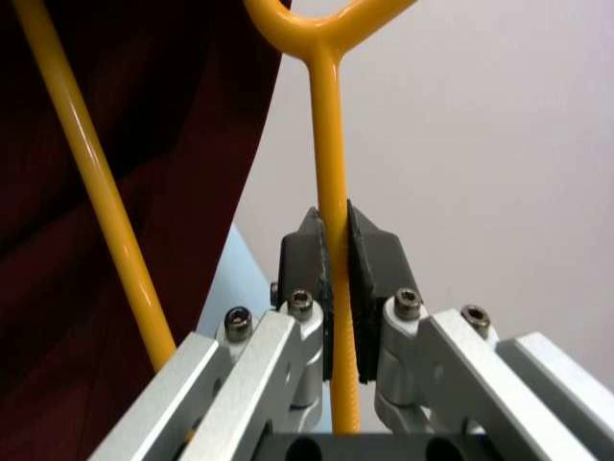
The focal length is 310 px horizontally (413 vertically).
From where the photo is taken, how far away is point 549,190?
1.989 feet

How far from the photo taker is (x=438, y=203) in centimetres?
61.9

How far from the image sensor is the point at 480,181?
2.016 feet

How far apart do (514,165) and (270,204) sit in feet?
1.615

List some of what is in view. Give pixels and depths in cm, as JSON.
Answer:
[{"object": "yellow rod", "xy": [329, 192], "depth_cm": 12.7}]

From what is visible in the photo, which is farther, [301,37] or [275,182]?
[275,182]

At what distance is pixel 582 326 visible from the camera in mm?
583

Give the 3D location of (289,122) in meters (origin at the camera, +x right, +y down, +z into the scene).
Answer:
(-0.031, -0.172, 0.664)

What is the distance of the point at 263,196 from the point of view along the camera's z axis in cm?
66.1

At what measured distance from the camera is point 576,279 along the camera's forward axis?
0.589m

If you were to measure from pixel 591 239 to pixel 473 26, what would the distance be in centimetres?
38.5

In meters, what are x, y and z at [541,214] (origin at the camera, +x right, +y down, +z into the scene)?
(0.463, -0.023, 0.602)

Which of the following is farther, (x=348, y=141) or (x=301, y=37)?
(x=348, y=141)

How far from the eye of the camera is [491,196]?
2.004ft

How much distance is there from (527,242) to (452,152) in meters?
0.193

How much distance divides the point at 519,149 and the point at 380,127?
27.5 cm

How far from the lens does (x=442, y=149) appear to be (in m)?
0.624
